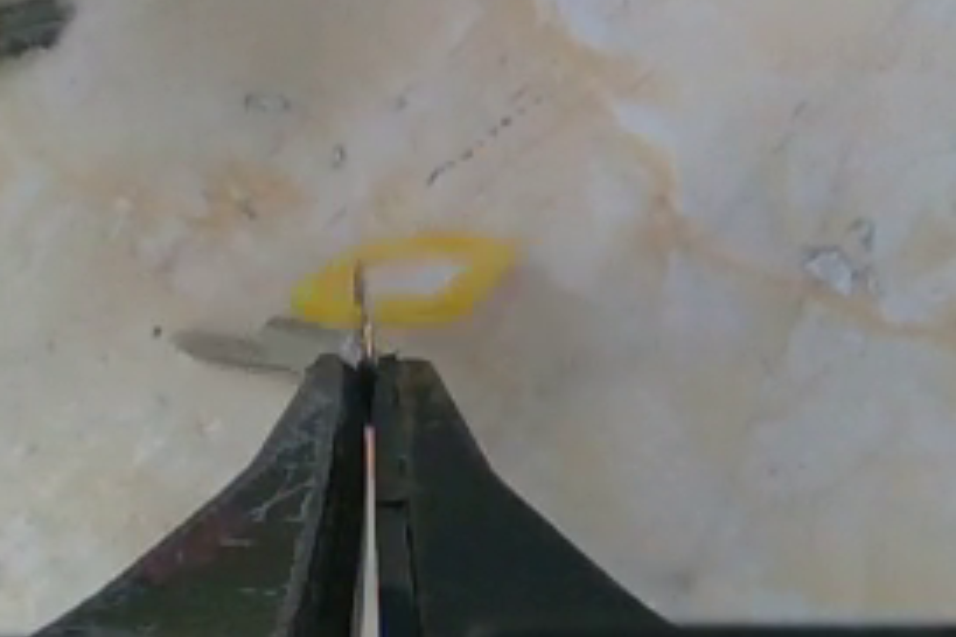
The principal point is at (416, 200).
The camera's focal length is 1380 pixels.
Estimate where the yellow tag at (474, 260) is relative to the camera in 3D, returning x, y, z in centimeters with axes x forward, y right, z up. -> [19.8, 0.8, -0.9]
